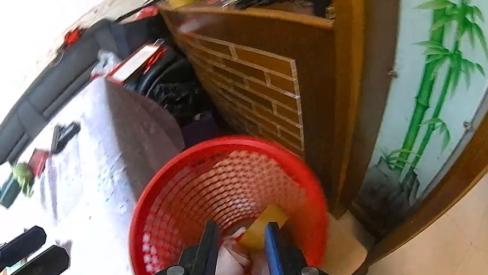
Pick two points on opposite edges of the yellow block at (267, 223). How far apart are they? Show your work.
Physical size: about 7.3 cm
Opposite edges: (248, 248), (280, 208)
Size in the image = sqrt((280 - 248)^2 + (248 - 208)^2) = 51 px
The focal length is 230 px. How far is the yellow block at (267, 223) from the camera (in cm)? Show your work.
Depth = focal length * physical size / size in the image = 230 * 7.3 / 51 = 32.9 cm
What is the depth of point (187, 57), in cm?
102.2
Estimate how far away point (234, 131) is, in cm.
108.7
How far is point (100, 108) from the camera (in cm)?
50.2
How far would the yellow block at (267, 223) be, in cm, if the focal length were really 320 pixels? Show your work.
Depth = focal length * physical size / size in the image = 320 * 7.3 / 51 = 45.8 cm
